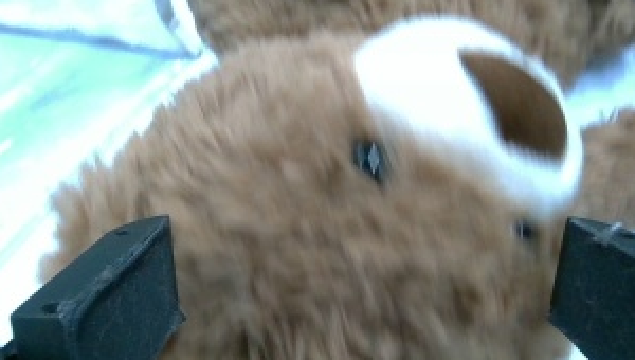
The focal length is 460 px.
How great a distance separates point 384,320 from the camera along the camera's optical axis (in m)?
0.087

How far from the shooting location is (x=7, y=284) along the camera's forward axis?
20.5cm

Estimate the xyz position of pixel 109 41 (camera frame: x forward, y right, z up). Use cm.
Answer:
(33.2, -14.7, 9.8)

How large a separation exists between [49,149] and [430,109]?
0.237 metres

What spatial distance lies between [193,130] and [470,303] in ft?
0.227

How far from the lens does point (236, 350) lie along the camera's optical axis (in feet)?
0.299

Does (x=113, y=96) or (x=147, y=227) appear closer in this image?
(x=147, y=227)

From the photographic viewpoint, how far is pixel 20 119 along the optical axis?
0.283m

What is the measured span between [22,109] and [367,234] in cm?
27.9

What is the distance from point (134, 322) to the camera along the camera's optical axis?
2.86 inches

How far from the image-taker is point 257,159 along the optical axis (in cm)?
10.9

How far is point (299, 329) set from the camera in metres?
0.088

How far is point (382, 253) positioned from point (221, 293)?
1.31 inches

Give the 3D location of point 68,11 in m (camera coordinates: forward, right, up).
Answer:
(0.344, -0.182, 0.123)

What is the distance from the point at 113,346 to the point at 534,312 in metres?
0.081

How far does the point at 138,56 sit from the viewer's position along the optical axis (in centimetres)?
31.9

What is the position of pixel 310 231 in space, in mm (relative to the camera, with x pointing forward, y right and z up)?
(95, -1, -11)

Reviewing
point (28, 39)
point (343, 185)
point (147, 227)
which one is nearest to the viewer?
point (147, 227)

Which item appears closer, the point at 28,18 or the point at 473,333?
the point at 473,333

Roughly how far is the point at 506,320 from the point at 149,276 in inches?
2.73

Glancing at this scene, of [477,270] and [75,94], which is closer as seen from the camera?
[477,270]

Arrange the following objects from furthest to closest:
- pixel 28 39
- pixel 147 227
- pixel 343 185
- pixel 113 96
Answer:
pixel 28 39
pixel 113 96
pixel 343 185
pixel 147 227

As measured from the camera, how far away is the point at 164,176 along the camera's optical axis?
98 millimetres
